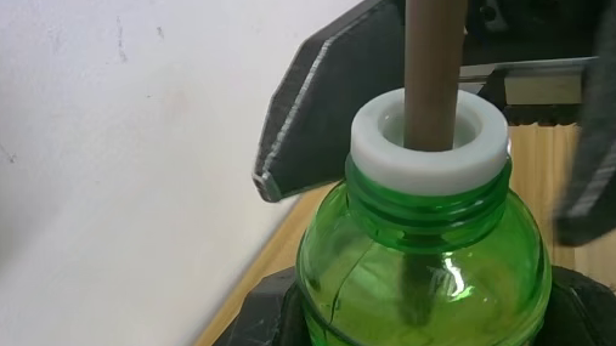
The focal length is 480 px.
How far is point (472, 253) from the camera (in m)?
0.07
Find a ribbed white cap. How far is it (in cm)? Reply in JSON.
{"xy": [463, 169], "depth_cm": 5.9}
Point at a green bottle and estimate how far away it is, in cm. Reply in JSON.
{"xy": [424, 270], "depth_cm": 6.8}
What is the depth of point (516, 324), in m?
0.07
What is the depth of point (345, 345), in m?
0.07
